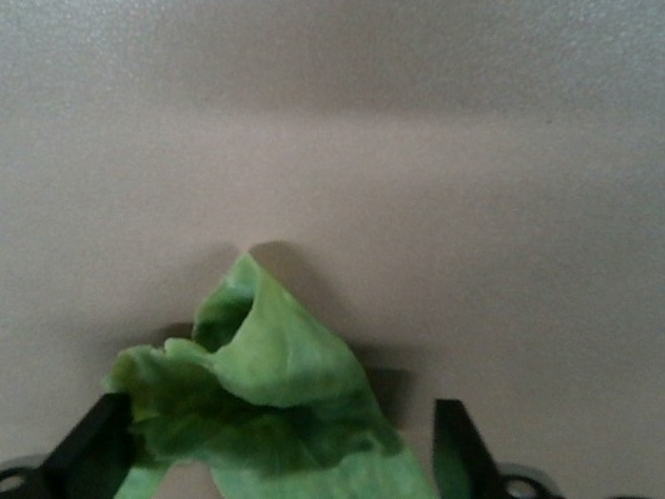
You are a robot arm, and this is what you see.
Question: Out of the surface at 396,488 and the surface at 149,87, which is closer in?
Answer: the surface at 149,87

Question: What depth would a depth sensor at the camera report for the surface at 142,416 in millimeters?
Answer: 137 millimeters

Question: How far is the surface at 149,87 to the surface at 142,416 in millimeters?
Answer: 79 millimeters

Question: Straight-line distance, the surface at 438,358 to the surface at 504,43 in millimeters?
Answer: 82 millimeters

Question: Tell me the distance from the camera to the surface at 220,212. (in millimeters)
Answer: 134 millimeters

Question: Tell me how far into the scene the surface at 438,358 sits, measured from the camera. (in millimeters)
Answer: 152 millimeters

